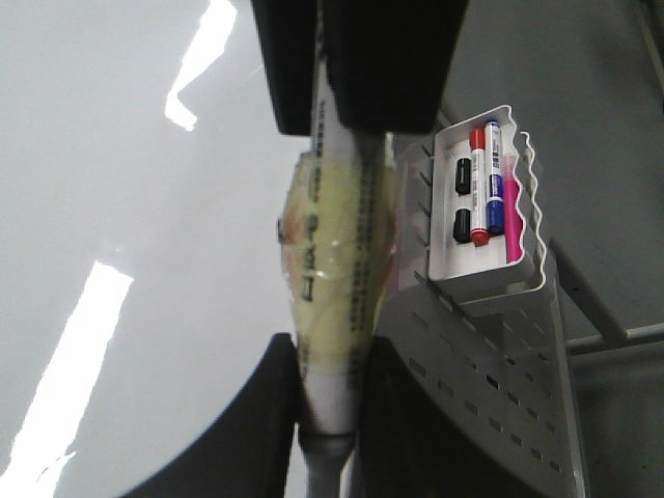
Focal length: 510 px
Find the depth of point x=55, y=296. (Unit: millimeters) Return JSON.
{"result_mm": 272}

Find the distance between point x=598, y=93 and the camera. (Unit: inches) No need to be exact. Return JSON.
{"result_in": 63}

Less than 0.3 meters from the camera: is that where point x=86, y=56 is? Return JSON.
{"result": false}

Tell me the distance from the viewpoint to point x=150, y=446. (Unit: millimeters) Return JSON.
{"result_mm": 233}

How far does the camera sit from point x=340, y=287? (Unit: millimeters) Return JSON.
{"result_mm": 103}

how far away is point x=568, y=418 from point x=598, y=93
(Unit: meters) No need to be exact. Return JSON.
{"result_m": 1.32}

